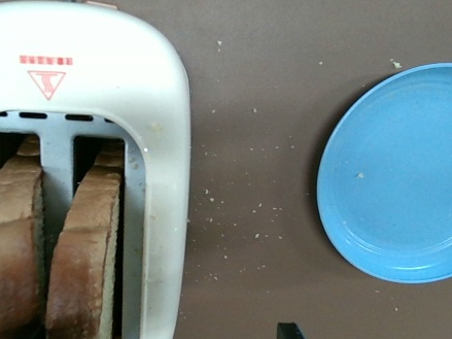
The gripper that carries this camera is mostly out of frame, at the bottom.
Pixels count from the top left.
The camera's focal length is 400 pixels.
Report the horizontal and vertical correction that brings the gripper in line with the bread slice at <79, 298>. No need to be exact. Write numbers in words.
Three centimetres left / two centimetres up
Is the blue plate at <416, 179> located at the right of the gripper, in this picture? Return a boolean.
True
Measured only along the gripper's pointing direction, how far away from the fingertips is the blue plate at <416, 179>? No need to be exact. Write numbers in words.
Twenty centimetres
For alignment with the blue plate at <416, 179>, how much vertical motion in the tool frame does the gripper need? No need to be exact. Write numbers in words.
Five centimetres up
